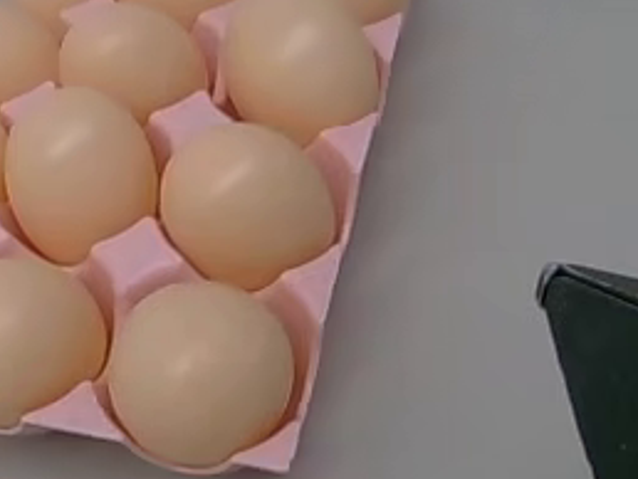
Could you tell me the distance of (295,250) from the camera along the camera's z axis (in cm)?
22.1

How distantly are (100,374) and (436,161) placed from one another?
119 mm

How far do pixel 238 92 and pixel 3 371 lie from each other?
97 mm

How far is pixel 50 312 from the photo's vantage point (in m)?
0.20

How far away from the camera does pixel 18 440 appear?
223 millimetres

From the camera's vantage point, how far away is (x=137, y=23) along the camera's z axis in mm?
256

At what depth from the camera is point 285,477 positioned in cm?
21.4

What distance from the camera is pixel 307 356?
20.8 centimetres

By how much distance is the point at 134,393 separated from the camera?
197 millimetres

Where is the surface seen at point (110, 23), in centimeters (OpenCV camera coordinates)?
(-5.5, -5.8, 25.3)

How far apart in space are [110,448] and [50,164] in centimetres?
6.8

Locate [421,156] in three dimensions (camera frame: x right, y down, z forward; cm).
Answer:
(2.8, -2.3, 28.5)

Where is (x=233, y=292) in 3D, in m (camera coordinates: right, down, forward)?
(-0.019, 0.011, 0.210)

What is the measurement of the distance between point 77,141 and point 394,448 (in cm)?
10.1

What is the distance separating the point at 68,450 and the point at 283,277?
0.07 meters

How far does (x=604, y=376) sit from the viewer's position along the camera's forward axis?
0.10 m

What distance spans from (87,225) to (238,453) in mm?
67

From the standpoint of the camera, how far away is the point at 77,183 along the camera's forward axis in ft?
0.74
